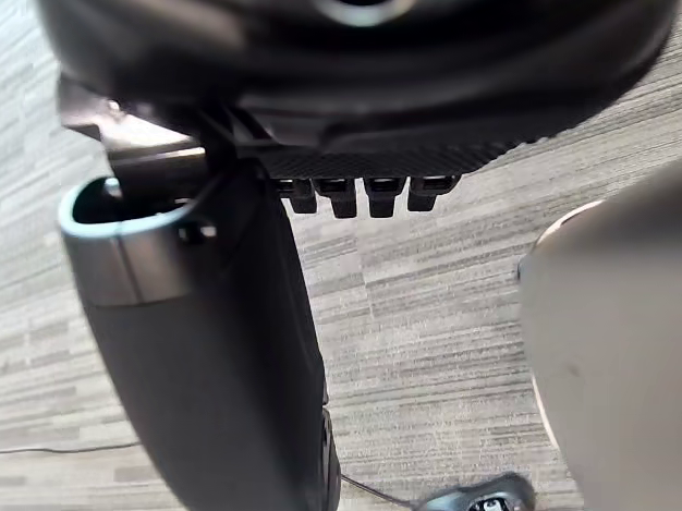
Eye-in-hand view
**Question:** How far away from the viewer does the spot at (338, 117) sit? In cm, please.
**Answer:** Roughly 5.0cm

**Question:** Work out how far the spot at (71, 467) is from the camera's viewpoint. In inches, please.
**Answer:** Roughly 33.3in

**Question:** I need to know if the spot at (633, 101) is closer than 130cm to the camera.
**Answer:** Yes

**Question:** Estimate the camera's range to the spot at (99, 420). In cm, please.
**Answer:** Roughly 83.3cm

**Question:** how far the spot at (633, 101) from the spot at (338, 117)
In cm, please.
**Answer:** Roughly 72.9cm

